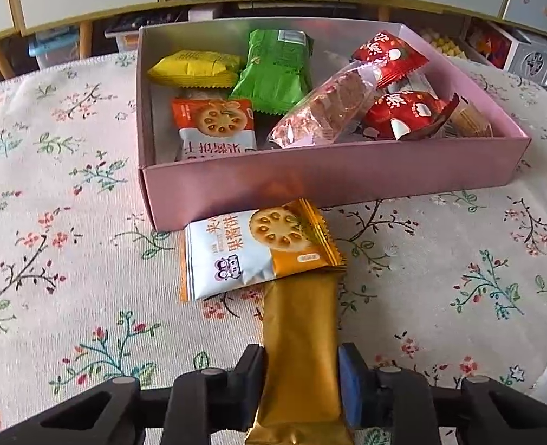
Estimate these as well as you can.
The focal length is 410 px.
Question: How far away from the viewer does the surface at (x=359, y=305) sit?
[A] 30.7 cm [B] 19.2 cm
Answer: B

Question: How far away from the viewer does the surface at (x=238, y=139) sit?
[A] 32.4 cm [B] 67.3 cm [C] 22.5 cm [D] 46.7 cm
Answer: C

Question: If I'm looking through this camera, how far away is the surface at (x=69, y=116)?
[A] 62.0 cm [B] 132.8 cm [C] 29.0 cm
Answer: C

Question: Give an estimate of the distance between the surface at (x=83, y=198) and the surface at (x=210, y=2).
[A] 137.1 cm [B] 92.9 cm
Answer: B

